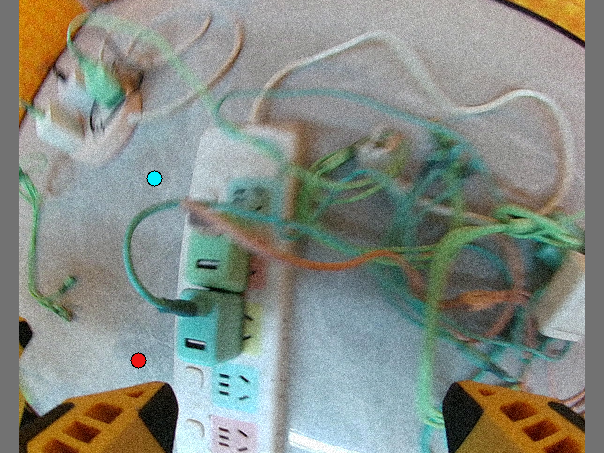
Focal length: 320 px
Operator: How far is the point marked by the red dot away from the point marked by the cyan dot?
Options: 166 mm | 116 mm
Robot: 166 mm
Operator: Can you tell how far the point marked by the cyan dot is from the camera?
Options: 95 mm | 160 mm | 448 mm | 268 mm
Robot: 268 mm
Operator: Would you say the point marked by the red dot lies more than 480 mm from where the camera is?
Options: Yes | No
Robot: No
